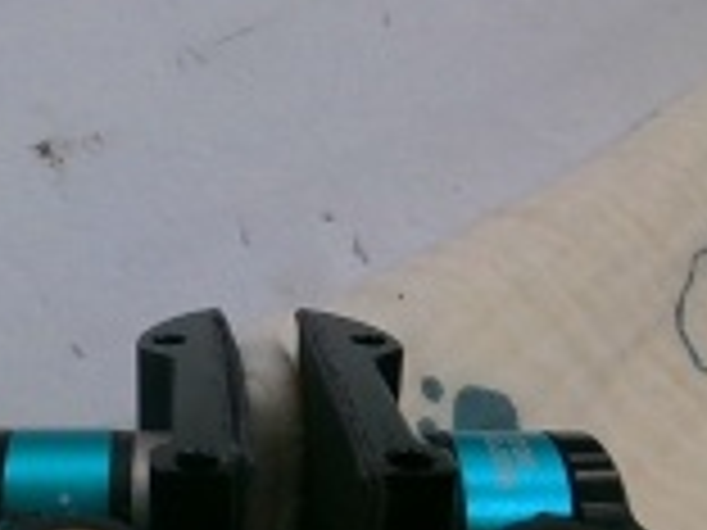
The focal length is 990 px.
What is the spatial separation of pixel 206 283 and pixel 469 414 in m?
0.056

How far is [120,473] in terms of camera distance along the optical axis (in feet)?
0.263

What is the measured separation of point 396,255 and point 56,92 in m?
0.071

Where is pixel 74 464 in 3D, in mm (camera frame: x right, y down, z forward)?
(-24, 17, 80)

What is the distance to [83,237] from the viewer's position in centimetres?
16.4

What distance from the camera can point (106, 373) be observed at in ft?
0.485

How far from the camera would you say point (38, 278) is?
156 mm

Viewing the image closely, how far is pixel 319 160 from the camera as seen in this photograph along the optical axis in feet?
0.627

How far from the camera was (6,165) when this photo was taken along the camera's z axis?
16.9cm

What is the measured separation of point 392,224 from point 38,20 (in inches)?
3.25

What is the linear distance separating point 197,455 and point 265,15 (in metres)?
0.154

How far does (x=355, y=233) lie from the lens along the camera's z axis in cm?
18.2

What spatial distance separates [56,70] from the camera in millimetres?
188

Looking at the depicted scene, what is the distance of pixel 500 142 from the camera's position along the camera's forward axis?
0.209 metres

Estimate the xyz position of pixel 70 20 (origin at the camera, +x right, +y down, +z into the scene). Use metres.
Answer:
(-0.058, -0.050, 0.198)

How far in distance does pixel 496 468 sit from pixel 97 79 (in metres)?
0.133

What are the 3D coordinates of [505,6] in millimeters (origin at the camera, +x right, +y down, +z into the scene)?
(33, -58, 240)
